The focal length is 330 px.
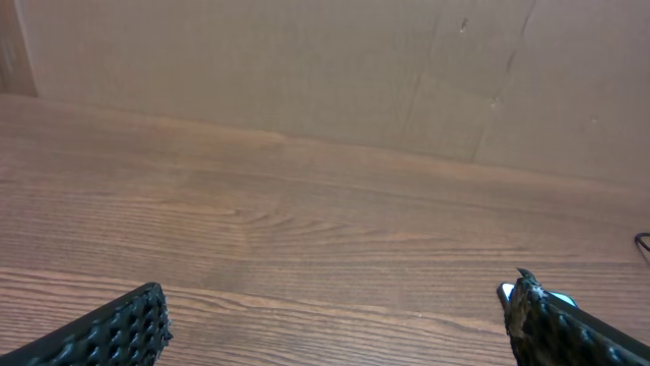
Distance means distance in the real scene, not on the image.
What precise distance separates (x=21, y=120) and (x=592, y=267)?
2.746ft

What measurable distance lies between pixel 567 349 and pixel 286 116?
0.565 meters

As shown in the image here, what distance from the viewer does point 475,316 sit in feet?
1.027

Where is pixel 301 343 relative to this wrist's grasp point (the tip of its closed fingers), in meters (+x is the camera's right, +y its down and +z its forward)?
(-0.019, 0.093, 0.167)

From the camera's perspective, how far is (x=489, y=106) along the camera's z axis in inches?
23.20

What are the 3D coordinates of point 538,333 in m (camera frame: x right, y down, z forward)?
(0.051, 0.036, 0.078)

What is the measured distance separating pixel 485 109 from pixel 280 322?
1.702ft

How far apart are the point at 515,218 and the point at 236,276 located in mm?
404

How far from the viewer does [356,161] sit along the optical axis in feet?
1.844

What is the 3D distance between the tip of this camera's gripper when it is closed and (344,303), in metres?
0.222

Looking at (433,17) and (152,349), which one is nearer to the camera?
(152,349)

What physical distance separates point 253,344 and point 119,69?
0.532 meters

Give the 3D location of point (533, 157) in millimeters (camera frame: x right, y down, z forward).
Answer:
(402, -53, 634)

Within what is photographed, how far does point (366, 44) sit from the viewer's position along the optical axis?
542 mm

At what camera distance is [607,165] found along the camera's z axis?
0.640m

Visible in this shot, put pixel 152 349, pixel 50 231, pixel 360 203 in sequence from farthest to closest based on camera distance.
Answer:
pixel 360 203 > pixel 50 231 > pixel 152 349

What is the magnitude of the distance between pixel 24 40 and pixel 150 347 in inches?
27.34

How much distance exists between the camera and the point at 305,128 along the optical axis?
1.997 ft

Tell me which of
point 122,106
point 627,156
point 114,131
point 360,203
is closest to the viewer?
point 360,203

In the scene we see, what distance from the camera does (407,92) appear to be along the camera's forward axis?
57.8 cm

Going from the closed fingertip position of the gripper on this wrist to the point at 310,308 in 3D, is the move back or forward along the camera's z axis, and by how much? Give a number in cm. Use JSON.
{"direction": "forward", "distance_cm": 19.7}

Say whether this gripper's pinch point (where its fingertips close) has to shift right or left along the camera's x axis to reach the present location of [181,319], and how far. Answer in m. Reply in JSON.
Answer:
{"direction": "left", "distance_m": 0.115}

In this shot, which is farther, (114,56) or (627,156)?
(627,156)

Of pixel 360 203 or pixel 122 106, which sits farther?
pixel 122 106

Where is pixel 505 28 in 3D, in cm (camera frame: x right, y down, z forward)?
(29.1, -25.2, 53.0)

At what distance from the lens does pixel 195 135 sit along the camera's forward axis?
1.812ft

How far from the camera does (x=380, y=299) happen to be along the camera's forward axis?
1.027 ft
